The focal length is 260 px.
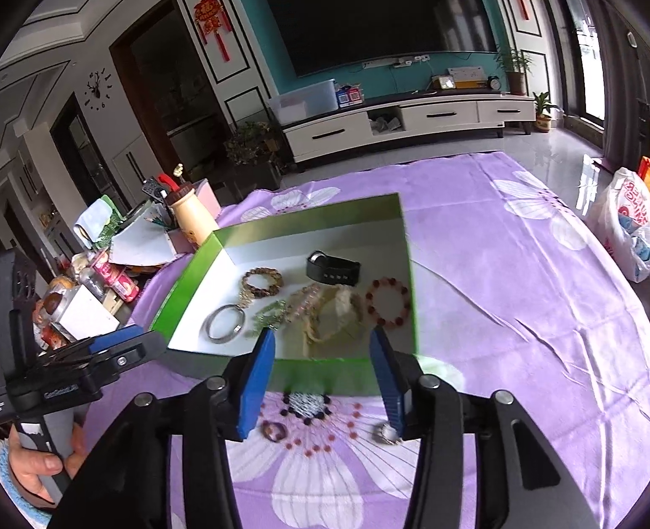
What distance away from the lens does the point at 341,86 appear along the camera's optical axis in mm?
1650

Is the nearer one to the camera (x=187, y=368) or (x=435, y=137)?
(x=187, y=368)

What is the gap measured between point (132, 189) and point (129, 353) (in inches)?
125.74

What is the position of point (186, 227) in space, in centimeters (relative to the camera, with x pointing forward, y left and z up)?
(44.7, 26.7, 7.2)

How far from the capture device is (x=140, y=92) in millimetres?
1677

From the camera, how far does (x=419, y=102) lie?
1452 millimetres

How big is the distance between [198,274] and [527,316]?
39.9 cm

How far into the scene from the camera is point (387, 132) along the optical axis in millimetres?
1638

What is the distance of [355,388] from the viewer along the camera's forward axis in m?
0.184

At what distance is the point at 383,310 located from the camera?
258 millimetres

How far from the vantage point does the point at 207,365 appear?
0.682 ft

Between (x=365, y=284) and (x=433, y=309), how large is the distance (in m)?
0.084

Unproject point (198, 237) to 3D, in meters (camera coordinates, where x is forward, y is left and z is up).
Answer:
(0.463, 0.247, 0.053)

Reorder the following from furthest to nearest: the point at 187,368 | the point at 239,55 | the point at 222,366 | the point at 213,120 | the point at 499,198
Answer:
the point at 213,120
the point at 239,55
the point at 499,198
the point at 187,368
the point at 222,366

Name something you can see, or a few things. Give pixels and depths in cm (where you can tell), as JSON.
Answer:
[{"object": "red bead bracelet", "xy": [389, 303]}, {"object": "silver bangle", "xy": [225, 322]}, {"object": "brown bead bracelet", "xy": [262, 282]}, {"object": "black watch", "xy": [334, 267], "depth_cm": 29.0}, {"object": "green box", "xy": [193, 263], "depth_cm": 32.2}, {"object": "beige bear bottle", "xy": [193, 218], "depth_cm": 44.3}]

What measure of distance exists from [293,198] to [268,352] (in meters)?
0.463

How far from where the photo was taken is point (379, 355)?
0.099 metres

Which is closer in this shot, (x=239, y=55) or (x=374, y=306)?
(x=374, y=306)
